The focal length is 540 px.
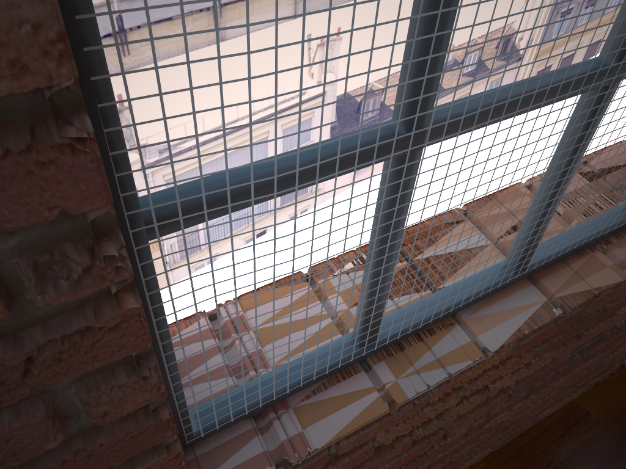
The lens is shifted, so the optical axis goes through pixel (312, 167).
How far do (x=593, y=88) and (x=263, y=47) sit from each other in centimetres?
450

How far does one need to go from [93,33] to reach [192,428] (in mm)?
563

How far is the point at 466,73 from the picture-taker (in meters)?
7.65

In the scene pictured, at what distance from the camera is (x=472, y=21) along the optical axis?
698 cm

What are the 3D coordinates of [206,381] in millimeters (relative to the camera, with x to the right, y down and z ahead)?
(-150, 304, 761)

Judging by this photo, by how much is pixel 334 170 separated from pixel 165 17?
4.01 meters

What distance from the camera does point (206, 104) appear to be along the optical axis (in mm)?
4903

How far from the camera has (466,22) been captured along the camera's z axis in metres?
6.90

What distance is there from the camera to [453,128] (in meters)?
0.55

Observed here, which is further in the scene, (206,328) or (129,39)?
(129,39)

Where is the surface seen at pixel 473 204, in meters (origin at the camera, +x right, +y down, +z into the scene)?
(0.31, 0.07, 1.05)

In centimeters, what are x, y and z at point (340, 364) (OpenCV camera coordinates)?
(4, 26, 72)

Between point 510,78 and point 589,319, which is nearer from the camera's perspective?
point 589,319

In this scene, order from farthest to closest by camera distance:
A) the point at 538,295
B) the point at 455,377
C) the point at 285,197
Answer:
the point at 285,197 → the point at 538,295 → the point at 455,377

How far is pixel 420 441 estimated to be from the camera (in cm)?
97

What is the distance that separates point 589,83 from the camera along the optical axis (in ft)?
2.06

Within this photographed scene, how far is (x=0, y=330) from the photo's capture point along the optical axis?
32 cm

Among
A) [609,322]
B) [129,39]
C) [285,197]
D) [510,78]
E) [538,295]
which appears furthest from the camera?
[510,78]

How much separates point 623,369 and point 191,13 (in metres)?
3.76

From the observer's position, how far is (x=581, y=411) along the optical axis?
1463 millimetres

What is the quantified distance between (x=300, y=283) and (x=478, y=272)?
298mm

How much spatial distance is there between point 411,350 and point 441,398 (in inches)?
4.9

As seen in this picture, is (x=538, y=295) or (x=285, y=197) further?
(x=285, y=197)
